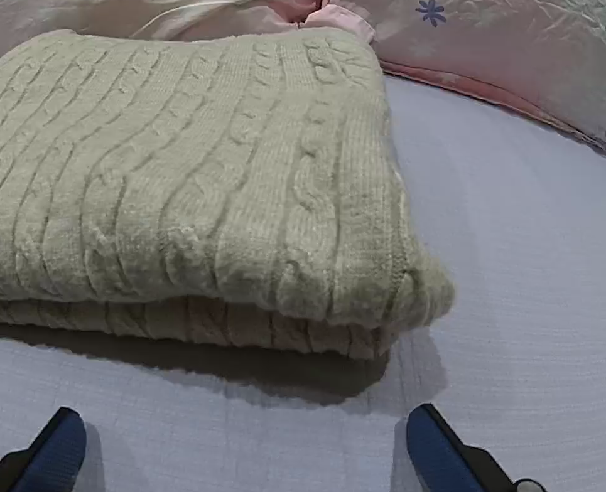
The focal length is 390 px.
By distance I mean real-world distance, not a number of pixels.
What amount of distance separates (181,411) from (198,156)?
80 mm

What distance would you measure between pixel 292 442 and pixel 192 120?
0.379 ft

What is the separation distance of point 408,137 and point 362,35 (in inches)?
5.18

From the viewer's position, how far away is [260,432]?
108 mm

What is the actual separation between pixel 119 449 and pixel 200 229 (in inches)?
2.85

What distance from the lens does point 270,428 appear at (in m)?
0.109

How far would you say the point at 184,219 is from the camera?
0.092 m

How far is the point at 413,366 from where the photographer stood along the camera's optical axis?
13.0 cm

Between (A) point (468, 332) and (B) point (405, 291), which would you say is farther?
(A) point (468, 332)

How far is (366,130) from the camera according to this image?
0.130 meters

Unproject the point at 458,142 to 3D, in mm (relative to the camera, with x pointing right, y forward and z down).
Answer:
(110, 252, -75)

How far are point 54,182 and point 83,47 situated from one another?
0.111 meters

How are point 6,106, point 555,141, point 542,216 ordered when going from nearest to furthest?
point 6,106 → point 542,216 → point 555,141

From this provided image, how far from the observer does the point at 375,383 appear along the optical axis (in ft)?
0.407

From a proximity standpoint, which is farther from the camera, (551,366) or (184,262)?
(551,366)

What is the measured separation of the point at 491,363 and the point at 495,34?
299mm

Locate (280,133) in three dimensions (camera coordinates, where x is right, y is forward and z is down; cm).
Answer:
(-0.7, 12.9, -3.8)

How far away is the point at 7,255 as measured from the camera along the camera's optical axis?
90mm

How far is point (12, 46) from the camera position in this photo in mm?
263

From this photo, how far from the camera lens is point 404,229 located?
97 mm

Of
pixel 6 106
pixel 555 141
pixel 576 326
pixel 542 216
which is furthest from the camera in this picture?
pixel 555 141

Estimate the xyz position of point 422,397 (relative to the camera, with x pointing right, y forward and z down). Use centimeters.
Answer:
(4.3, 12.2, 5.0)

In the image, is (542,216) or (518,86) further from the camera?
(518,86)
